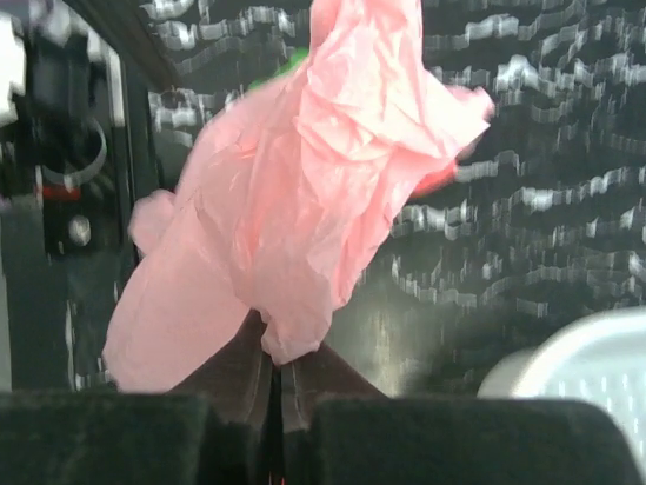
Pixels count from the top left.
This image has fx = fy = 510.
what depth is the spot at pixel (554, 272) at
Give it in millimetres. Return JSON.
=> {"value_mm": 466}
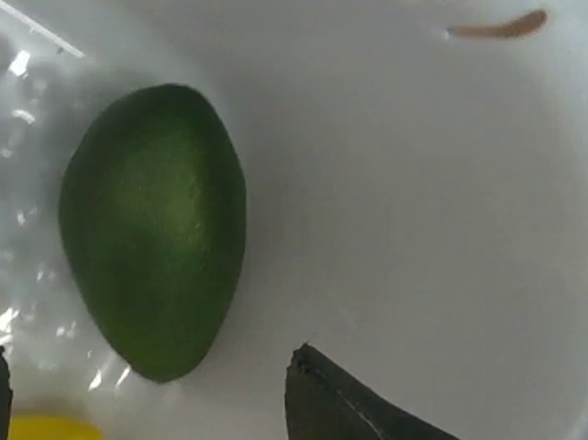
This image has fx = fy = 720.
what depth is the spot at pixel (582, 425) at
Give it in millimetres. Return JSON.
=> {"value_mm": 172}
